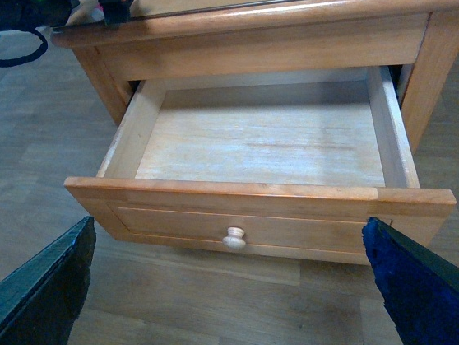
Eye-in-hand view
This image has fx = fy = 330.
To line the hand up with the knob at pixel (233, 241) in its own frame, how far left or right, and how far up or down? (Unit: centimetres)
The in-plane displacement from the gripper axis to the knob at pixel (233, 241) amounts to 3.0 cm to the right and 18.1 cm down.
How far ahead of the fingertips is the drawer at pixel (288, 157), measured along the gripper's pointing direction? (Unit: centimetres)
Approximately 29.8 cm.
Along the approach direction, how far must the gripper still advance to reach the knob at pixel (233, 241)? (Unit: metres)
Estimated 0.172 m.
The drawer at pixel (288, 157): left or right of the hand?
Right.
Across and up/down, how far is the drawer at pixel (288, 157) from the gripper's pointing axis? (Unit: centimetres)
To line the gripper up with the drawer at pixel (288, 157) in its own frame, it should move 11.3 cm to the right and 15.6 cm down.
